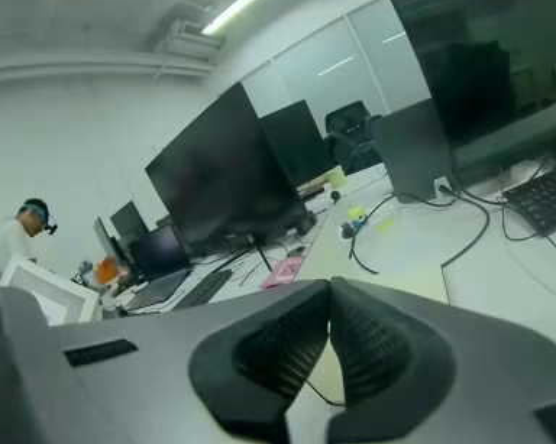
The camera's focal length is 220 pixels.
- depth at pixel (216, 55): 129 in
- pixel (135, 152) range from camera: 107 in
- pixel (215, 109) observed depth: 21 in
